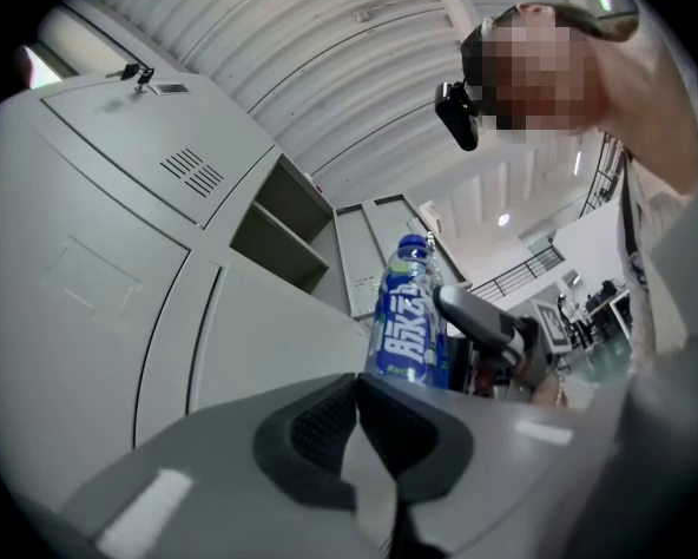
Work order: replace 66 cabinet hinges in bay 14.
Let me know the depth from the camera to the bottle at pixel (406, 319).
13.5 cm

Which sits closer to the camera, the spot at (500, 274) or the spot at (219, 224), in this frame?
the spot at (219, 224)

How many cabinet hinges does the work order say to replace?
66 hinges

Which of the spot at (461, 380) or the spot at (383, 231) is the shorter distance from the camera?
the spot at (461, 380)

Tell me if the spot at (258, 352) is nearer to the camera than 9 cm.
no

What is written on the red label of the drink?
The label is blue, not red.

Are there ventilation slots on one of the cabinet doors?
Yes, one cabinet door has rows of ventilation slots.

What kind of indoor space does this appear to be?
It is a room with grey cabinets, a ribbed white ceiling and a railing in the background.

